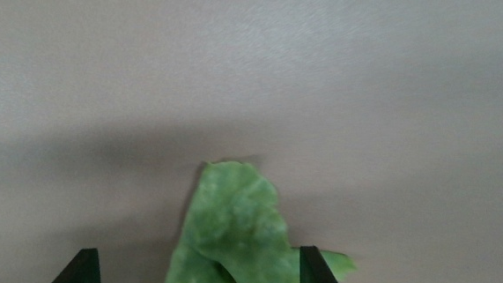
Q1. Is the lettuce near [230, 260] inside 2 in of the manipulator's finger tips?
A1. yes

